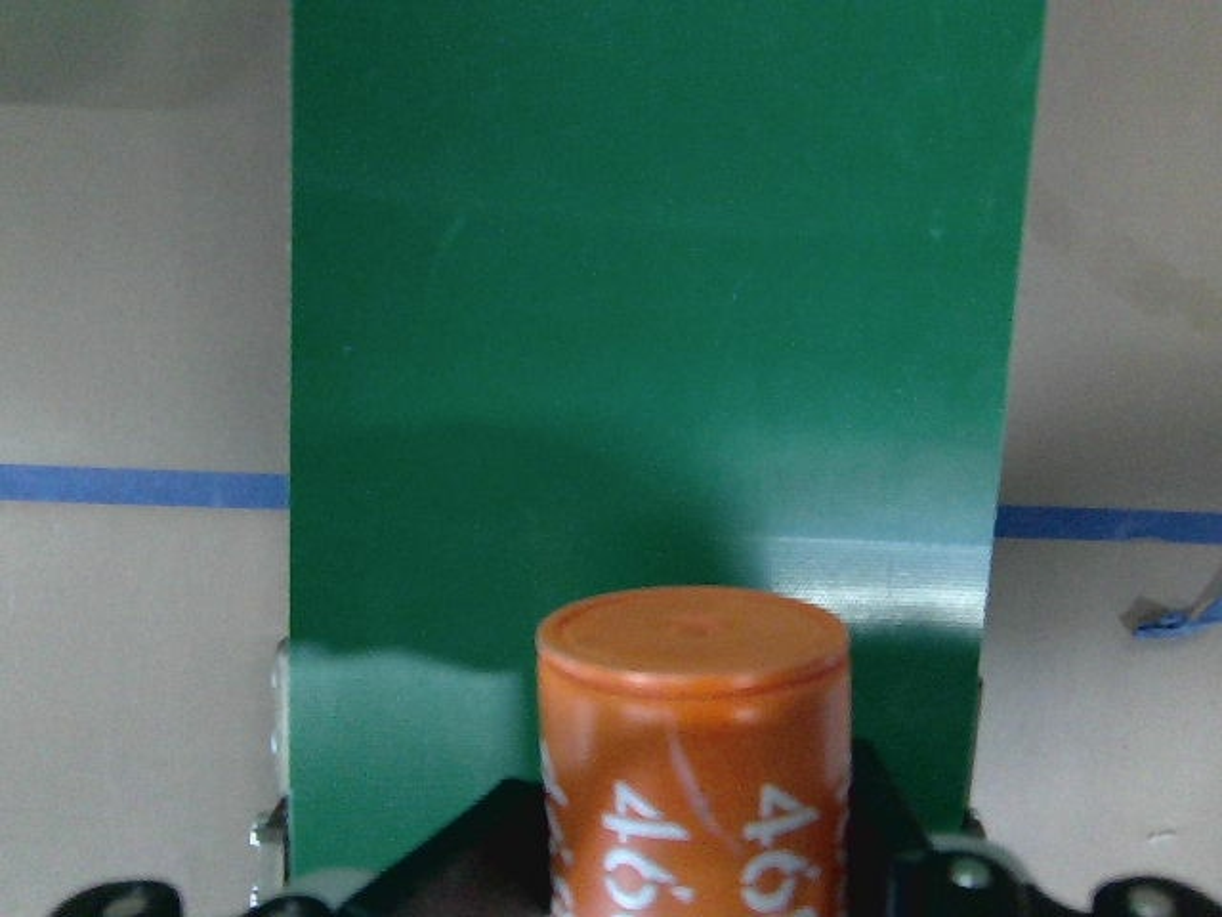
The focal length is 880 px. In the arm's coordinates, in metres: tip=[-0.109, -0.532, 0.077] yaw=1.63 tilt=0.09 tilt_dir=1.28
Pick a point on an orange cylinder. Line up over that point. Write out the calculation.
Orange cylinder: at (694, 702)
Where the gripper would land: (684, 779)
Error right in the image ~ -0.004 m
Error up in the image ~ 0.030 m
Image right, in the arm's axes = (cos(yaw), sin(yaw)) = (cos(1.63), sin(1.63)) = (-0.059, 0.998)
Image up, in the arm's axes = (-sin(yaw), cos(yaw)) = (-0.998, -0.059)
Move = error right * image right + error up * image up = -0.004 * (-0.059, 0.998) + 0.030 * (-0.998, -0.059) = (-0.030, -0.006) m
Target = tip + move = (-0.109, -0.532) + (-0.030, -0.006) = (-0.139, -0.538) m
Length of the move = sqrt((-0.030)**2 + (-0.006)**2) = 0.031 m
Lined up before moving (within 0.02 m)? 0.031 >= 0.02, so no
